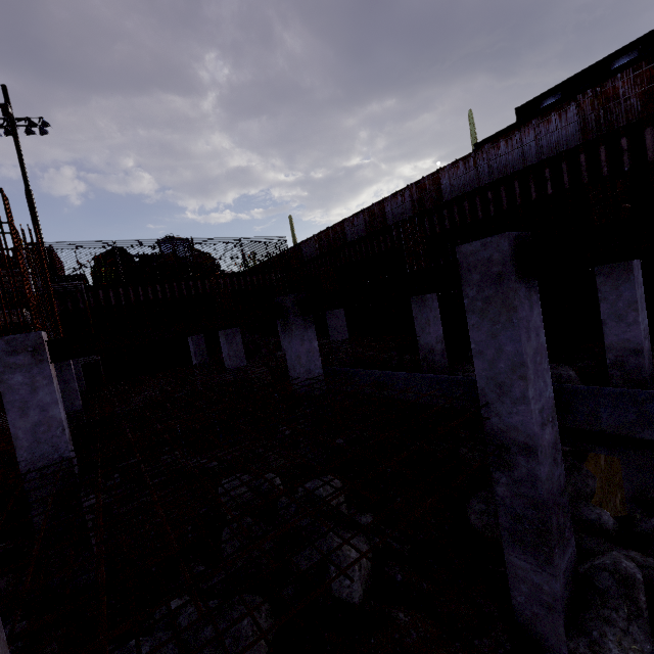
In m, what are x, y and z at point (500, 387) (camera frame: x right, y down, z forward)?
(2.08, 0.73, 3.92)

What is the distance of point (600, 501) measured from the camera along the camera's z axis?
11.9m

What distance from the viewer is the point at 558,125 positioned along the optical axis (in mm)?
12703

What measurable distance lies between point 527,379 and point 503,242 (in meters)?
1.55

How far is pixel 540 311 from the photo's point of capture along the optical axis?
3941 mm

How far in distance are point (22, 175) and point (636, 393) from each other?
26.8 metres

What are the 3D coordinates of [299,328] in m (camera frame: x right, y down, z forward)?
(-0.65, 0.04, 7.79)

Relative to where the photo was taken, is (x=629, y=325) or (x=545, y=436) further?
(x=629, y=325)

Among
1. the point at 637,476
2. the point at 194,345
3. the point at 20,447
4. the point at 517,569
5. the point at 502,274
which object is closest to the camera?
the point at 502,274

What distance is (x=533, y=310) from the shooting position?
3.85 m

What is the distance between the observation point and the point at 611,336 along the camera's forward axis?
274 inches

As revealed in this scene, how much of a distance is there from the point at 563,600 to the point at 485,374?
2779 mm

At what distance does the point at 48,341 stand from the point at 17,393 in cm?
89

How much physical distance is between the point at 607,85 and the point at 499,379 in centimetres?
1409

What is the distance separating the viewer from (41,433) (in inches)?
198

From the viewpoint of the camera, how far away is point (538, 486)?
3779 mm

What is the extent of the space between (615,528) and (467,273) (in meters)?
4.94

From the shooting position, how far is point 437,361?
1074cm

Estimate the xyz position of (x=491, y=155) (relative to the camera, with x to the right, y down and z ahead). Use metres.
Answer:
(7.46, -7.79, 14.88)

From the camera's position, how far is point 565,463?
595 cm

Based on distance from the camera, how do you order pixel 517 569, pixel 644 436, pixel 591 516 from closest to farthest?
pixel 517 569 → pixel 644 436 → pixel 591 516

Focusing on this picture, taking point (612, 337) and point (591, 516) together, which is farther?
point (612, 337)

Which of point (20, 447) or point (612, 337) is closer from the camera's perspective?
point (20, 447)
